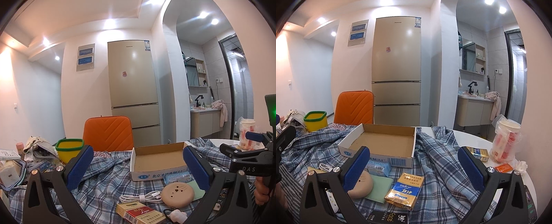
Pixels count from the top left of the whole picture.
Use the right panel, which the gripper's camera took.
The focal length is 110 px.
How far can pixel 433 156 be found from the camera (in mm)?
271

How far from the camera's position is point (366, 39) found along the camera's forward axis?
4.054ft

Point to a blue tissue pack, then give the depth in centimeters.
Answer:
(377, 166), 22.7 centimeters

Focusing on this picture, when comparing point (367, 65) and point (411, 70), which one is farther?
point (367, 65)

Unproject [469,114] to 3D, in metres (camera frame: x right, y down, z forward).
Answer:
(0.782, -0.019, 1.337)

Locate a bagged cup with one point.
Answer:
(506, 141)

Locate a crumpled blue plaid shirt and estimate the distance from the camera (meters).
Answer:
[436,155], 0.272 meters

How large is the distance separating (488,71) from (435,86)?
1297 millimetres

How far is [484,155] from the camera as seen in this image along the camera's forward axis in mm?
271

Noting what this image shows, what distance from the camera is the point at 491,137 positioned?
162.0 cm

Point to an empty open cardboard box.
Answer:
(382, 142)

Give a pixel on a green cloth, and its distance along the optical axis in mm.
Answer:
(379, 188), 181 mm

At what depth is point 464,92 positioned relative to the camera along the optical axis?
5.234 ft

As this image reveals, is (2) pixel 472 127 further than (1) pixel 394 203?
Yes

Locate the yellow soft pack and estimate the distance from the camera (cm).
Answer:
(405, 191), 16.8 cm

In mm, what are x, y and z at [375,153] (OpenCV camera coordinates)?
(-123, 119, 310)

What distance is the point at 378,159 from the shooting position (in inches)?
10.14

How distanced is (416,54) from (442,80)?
43.1 cm

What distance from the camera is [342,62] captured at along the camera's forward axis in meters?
1.29

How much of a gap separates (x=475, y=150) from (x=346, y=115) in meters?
0.74

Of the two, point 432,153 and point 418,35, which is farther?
point 418,35

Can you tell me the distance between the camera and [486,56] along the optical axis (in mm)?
1466

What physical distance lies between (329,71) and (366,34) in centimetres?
218.3
